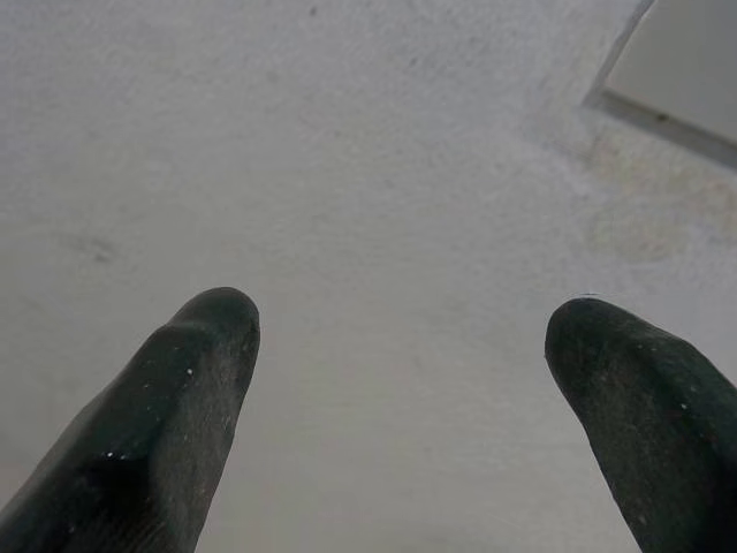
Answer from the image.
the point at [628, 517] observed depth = 7.7 cm
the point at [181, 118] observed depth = 20.6 cm
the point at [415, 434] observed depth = 26.6 cm
